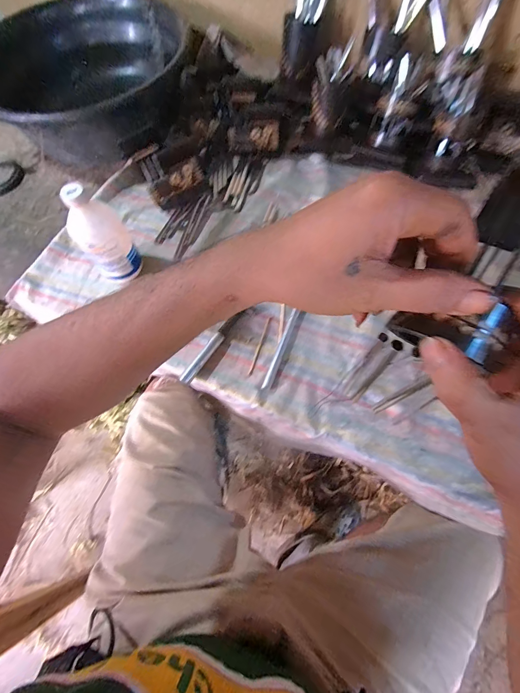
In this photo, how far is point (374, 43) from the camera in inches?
22.63

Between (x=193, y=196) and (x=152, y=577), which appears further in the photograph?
(x=193, y=196)

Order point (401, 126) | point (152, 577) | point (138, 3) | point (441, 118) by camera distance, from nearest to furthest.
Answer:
point (152, 577) < point (441, 118) < point (401, 126) < point (138, 3)

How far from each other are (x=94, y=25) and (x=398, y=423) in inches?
37.64

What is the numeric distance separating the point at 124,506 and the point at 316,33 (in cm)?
89.8

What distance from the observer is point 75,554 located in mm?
870

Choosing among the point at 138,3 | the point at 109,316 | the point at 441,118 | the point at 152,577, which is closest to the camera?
the point at 109,316

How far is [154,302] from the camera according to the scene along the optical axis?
193 mm

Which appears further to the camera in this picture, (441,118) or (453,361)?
(441,118)

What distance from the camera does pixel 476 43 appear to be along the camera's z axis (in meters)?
0.531

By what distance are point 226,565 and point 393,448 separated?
0.289 m

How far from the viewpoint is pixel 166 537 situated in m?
0.437

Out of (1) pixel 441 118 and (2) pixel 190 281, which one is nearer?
(2) pixel 190 281

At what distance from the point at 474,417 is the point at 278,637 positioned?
0.361m

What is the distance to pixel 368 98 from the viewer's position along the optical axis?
63.3 cm

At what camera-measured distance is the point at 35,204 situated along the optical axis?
25.16 inches

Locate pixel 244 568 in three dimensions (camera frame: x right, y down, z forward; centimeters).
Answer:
(-2.1, 31.4, 44.9)

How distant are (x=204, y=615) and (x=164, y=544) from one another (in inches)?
3.88

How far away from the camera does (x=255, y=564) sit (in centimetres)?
45.5

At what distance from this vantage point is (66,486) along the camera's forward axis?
3.123 feet

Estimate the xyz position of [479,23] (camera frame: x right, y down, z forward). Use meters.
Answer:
(0.357, -0.524, 0.515)

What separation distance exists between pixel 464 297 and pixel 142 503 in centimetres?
46.5

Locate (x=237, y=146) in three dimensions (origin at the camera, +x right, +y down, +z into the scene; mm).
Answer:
(-44, -392, 623)
